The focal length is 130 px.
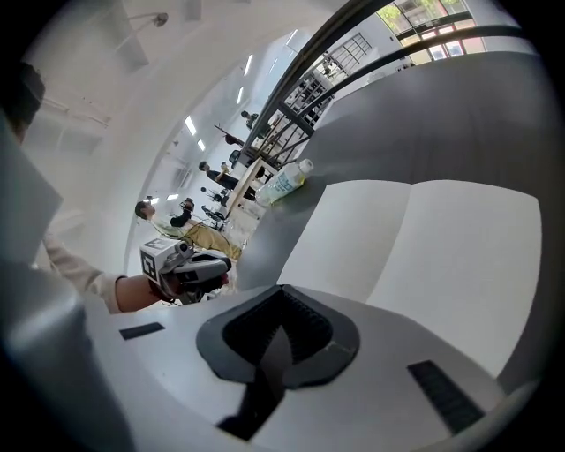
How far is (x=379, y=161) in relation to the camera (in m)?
0.177

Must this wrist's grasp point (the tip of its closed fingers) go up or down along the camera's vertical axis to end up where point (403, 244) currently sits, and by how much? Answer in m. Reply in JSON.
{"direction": "up", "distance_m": 0.029}

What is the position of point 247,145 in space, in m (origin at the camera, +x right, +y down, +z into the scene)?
(-0.488, -1.031, 1.636)

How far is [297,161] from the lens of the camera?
17.93 inches

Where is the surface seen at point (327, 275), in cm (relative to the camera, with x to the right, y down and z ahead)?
(5.9, 7.4, 17.0)

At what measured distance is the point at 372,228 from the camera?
14.9 centimetres

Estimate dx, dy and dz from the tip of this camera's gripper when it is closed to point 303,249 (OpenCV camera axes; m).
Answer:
(0.041, -0.003, 0.126)

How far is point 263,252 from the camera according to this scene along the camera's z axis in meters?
0.341

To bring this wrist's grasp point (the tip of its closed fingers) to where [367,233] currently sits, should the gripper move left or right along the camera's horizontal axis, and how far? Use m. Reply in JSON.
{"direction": "right", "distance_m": 0.112}

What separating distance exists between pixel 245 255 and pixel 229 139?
2565 mm

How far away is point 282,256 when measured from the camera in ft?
0.895

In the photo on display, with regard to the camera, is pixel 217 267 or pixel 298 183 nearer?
pixel 217 267

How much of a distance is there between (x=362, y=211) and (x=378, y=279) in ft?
0.307

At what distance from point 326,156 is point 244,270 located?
1.296 feet

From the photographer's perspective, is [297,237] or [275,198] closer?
[297,237]

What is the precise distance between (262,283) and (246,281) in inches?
3.47

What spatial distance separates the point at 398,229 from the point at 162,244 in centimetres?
39.1

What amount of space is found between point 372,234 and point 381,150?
15.0cm

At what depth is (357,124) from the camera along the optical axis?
0.846ft

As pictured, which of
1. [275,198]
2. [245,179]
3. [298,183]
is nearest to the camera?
[298,183]

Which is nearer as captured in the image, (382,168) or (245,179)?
(382,168)

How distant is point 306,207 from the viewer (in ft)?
0.928

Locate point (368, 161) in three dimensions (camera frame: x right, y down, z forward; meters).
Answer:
(0.145, -0.101, 0.195)

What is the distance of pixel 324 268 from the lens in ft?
0.587

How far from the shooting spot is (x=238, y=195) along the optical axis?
5.223 ft

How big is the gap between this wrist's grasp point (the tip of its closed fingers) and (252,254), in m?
0.300

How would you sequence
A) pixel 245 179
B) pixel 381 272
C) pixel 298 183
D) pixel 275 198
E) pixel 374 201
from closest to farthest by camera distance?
pixel 381 272, pixel 374 201, pixel 298 183, pixel 275 198, pixel 245 179
